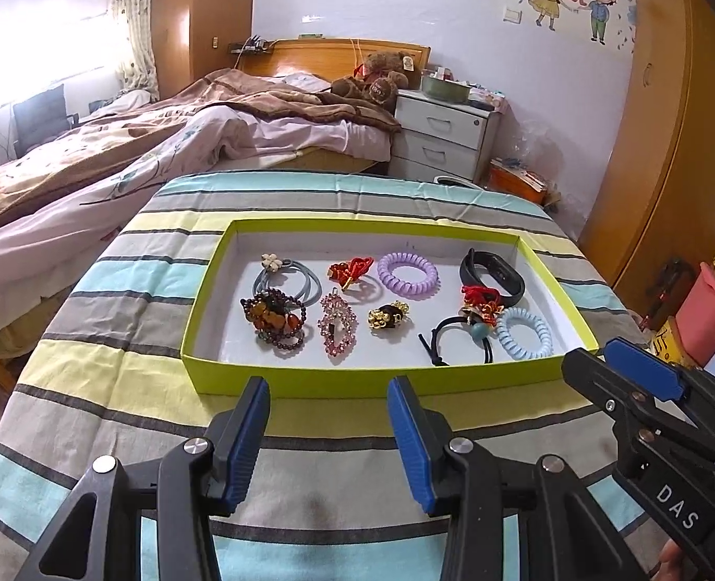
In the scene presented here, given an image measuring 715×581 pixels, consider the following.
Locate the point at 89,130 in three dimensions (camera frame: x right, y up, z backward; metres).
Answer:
(-1.336, 0.846, -1.045)

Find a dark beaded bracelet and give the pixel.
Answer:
(275, 319)

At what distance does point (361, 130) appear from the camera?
111.9 centimetres

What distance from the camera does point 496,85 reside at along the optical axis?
129.0 centimetres

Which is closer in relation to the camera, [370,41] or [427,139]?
[427,139]

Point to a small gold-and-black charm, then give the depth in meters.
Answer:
[388,317], 0.212 meters

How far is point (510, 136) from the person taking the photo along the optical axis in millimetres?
1354

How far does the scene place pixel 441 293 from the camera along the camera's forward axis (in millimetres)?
259

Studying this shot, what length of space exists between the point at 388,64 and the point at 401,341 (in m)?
1.555

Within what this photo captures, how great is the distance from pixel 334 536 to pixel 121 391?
0.492 feet

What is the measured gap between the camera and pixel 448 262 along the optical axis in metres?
0.296

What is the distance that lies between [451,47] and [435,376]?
5.956ft

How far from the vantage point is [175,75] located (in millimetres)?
1734

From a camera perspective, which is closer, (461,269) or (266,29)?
(461,269)

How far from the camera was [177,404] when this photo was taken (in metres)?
0.156

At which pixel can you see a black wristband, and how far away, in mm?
(492,278), 288 mm

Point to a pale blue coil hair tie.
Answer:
(525, 335)

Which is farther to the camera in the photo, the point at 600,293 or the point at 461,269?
the point at 600,293

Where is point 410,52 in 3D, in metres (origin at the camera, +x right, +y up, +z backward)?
(0.306, 1.246, -1.331)

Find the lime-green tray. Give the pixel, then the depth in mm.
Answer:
[361,382], 165 mm

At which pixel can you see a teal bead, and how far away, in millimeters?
[480, 330], 219 millimeters

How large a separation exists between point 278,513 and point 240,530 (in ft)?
0.069

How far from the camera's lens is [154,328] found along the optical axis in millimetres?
193
